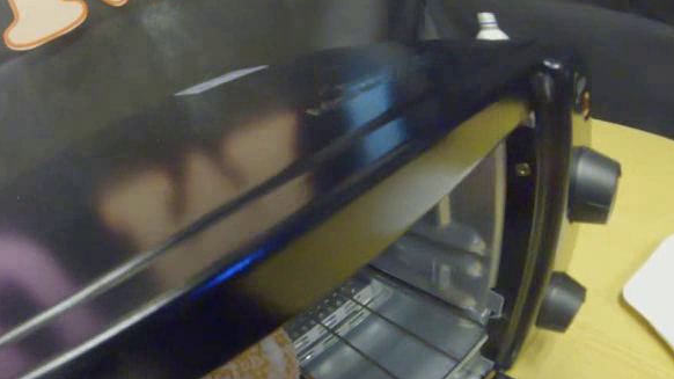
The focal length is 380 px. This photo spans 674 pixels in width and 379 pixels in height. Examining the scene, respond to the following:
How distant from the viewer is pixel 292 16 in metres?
0.595

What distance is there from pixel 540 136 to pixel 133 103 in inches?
19.26

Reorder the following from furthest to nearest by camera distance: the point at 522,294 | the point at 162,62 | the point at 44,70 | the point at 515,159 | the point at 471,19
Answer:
the point at 471,19, the point at 162,62, the point at 44,70, the point at 522,294, the point at 515,159

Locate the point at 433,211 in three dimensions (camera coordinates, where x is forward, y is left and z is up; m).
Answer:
(0.160, -0.042, -0.010)

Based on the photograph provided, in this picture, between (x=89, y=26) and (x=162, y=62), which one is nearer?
(x=89, y=26)

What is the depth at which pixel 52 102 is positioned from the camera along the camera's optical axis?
0.372 meters

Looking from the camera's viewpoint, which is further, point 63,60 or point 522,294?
point 63,60

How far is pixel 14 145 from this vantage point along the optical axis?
347mm

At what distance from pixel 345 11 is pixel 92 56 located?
0.475 meters

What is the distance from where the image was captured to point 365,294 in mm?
198

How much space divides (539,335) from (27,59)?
2.002ft

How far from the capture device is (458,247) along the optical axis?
0.159 metres

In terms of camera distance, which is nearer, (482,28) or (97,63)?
(97,63)

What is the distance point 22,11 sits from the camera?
30.8 cm

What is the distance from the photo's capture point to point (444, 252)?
0.545ft

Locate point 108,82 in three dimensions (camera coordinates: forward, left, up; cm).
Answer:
(41.8, 28.6, 17.4)

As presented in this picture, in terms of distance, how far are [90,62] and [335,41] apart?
17.09 inches

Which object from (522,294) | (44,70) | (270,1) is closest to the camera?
(522,294)

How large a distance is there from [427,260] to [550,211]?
0.072 metres

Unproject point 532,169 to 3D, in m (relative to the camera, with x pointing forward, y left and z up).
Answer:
(0.116, -0.067, 0.010)

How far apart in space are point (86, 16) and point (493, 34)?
546mm

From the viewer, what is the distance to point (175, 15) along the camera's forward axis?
1.503 feet

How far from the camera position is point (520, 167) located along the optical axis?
119 millimetres
